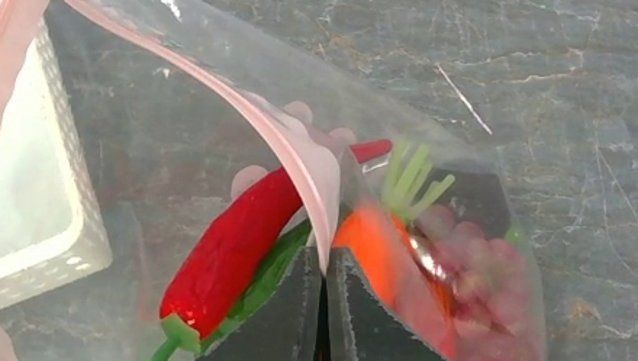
Report the depth value at pixel [102, 152]. (Unit: centimeters)
Answer:
44.2 centimeters.
Report the depth value at pixel [274, 337]. (Unit: centimeters)
Answer:
9.0 centimeters.
Report the depth value at pixel [81, 200]. (Unit: centimeters)
Answer:
35.3 centimeters.
Report the depth value at pixel [389, 106]. (Unit: centimeters)
Answer:
45.3 centimeters.
Report the depth value at pixel [554, 123]. (Unit: centimeters)
Answer:
44.7 centimeters.
Report the depth value at pixel [154, 310]. (Unit: centimeters)
Answer:
39.8 centimeters.
